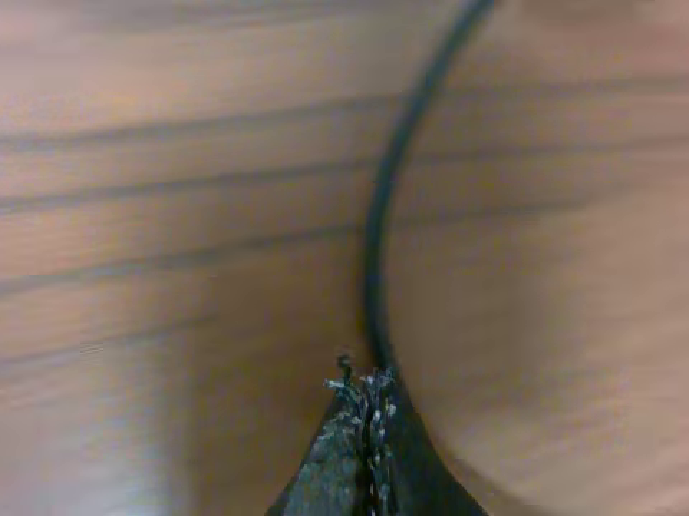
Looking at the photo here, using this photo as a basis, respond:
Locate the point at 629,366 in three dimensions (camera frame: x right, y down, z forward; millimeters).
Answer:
(69, 26, 112)

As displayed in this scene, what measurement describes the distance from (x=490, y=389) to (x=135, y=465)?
3.15 inches

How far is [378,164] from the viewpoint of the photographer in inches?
4.26

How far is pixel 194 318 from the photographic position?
10.2cm

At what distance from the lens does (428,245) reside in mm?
108

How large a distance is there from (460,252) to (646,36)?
0.077 metres

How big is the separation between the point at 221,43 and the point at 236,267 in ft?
0.170

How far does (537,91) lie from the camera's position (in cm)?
11.4

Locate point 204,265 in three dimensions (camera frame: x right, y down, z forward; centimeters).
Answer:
(-3.1, 0.2, 10.3)

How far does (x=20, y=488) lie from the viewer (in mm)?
95

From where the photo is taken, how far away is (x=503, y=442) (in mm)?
108

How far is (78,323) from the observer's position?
0.100 meters

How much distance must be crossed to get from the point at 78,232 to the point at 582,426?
0.404 feet

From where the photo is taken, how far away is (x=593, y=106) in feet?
0.377

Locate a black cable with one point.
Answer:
[378, 215]
